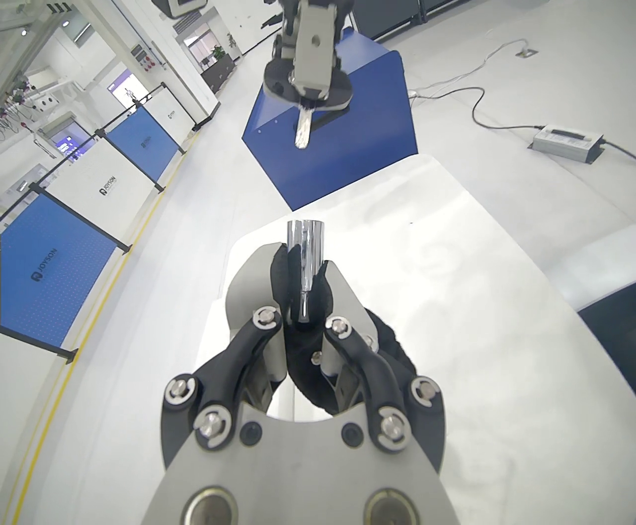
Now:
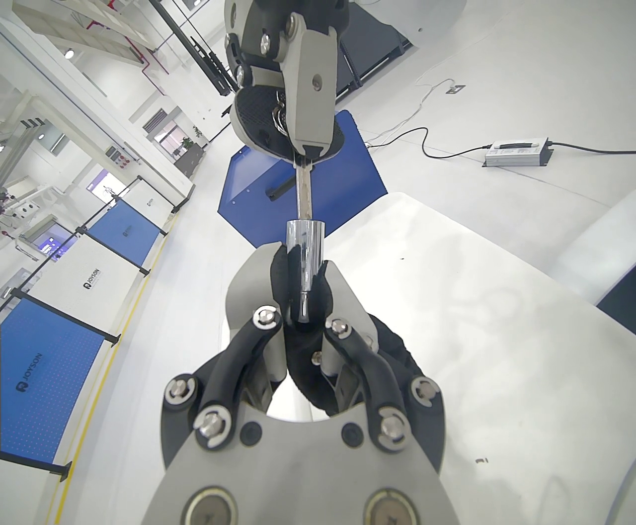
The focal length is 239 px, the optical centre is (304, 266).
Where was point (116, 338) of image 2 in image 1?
[127, 247]
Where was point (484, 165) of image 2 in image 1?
[529, 147]
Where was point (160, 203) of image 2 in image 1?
[182, 117]
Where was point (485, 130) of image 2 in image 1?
[542, 109]
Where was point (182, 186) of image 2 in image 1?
[206, 102]
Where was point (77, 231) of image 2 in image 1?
[96, 134]
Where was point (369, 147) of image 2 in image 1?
[415, 97]
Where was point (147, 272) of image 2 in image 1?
[162, 189]
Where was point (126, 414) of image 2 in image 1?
[132, 316]
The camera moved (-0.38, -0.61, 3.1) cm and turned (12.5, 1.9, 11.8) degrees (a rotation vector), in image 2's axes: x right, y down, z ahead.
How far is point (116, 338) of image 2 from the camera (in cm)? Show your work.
Match in image 1: (127, 247)
Lens distortion: too large to triangulate
Depth ~ 293.2 cm
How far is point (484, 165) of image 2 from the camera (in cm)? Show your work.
Match in image 1: (529, 147)
Lens distortion: too large to triangulate
Depth ~ 127.5 cm
